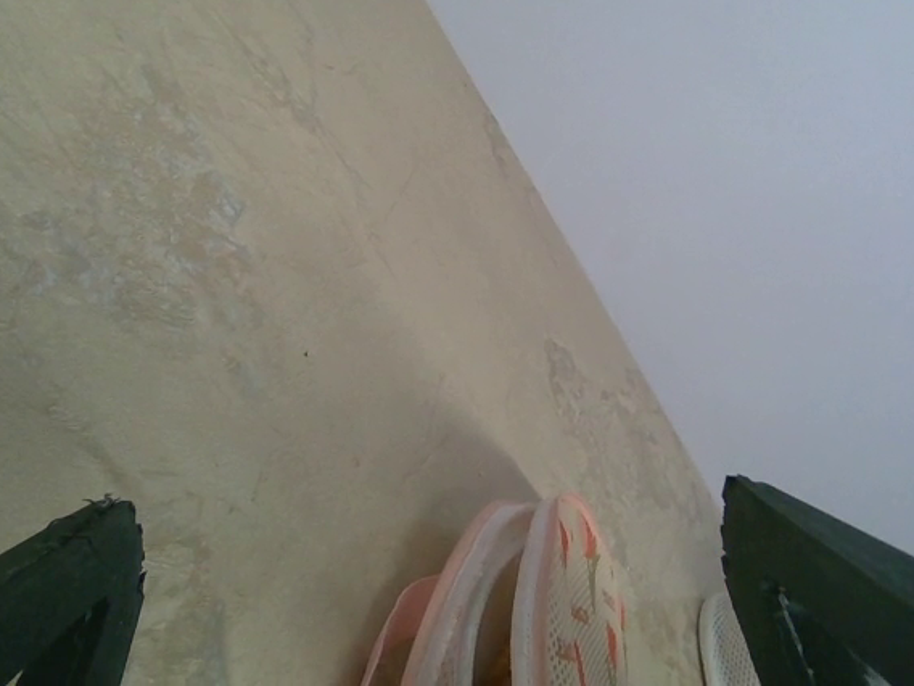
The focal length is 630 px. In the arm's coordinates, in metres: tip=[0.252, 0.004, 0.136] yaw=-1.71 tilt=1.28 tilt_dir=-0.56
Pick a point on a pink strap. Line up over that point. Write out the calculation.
Pink strap: pixel (409, 609)
Spot straight below the gripper: (18, 609)
Error right in the picture ~ 0.141 m
Error up in the picture ~ 0.018 m
Picture right, in the arm's axes = (cos(yaw), sin(yaw)) = (cos(-1.71), sin(-1.71)) = (-0.139, -0.990)
Picture up, in the arm's axes = (-sin(yaw), cos(yaw)) = (0.990, -0.139)
Move = error right * picture right + error up * picture up = 0.141 * (-0.139, -0.990) + 0.018 * (0.990, -0.139) = (-0.002, -0.142) m
New position = tip + move = (0.252, 0.004) + (-0.002, -0.142) = (0.250, -0.138) m
Length of the move = sqrt((-0.002)**2 + (-0.142)**2) = 0.142 m
Lined up before moving (within 0.02 m)? 0.142 >= 0.02, so no
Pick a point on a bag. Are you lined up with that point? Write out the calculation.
Bag: pixel (523, 609)
Spot straight below the gripper: (18, 609)
Error right in the picture ~ 0.148 m
Error up in the picture ~ 0.014 m
Picture right, in the arm's axes = (cos(yaw), sin(yaw)) = (cos(-1.71), sin(-1.71)) = (-0.139, -0.990)
Picture up, in the arm's axes = (-sin(yaw), cos(yaw)) = (0.990, -0.139)
Move = error right * picture right + error up * picture up = 0.148 * (-0.139, -0.990) + 0.014 * (0.990, -0.139) = (-0.007, -0.148) m
New position = tip + move = (0.252, 0.004) + (-0.007, -0.148) = (0.245, -0.144) m
Length of the move = sqrt((-0.007)**2 + (-0.148)**2) = 0.148 m
Lined up (within 0.02 m)? 0.148 >= 0.02, so no
